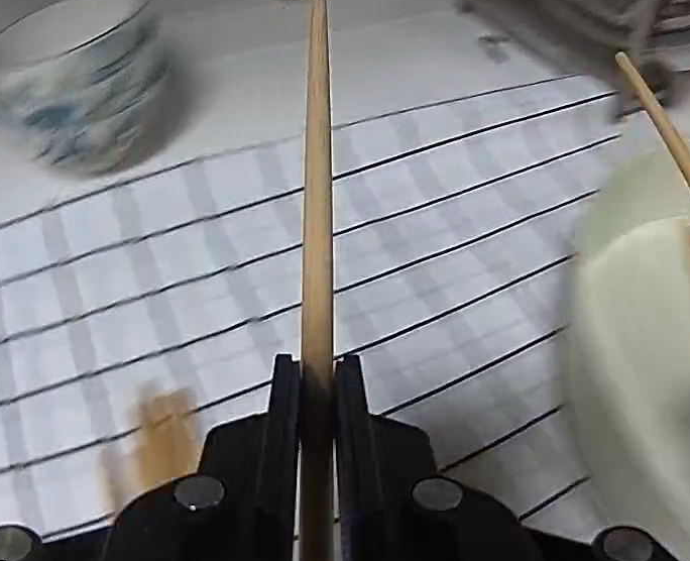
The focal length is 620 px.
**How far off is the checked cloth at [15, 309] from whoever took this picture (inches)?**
Somewhere near 12.6 in.

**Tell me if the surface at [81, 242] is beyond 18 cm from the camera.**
yep

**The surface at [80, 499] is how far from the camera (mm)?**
Depth: 258 mm.

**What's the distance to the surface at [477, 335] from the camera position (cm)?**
It's 33.1 cm away.

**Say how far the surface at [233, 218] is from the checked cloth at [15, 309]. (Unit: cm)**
They're about 14.3 cm apart.

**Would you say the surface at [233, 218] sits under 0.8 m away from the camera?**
yep

